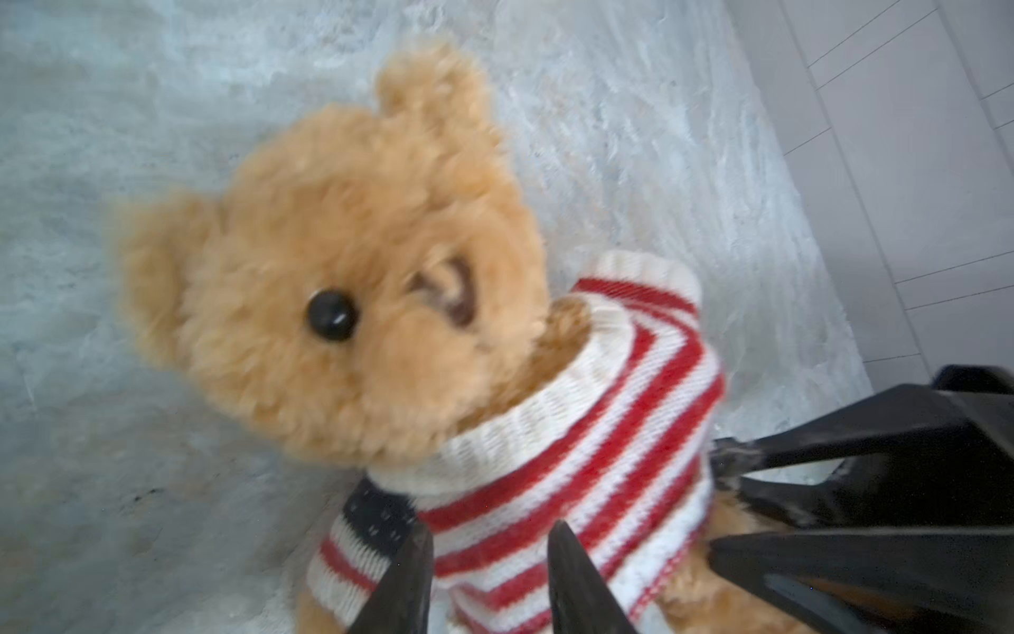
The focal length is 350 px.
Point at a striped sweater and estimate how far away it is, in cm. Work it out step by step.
Location: (593, 456)
Endpoints: (489, 420), (653, 598)
Size in pixels = √((653 - 489)² + (598 - 420)²) = 242 px
Real size ≈ 7.7 cm
Distance = focal length × real size / size in pixels = 350 × 7.7 / 242 = 11.1 cm
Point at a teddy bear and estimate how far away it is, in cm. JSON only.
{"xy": [339, 294], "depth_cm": 10.3}
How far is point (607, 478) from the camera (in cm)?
11.5
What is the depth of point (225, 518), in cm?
14.3
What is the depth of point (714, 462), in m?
0.13
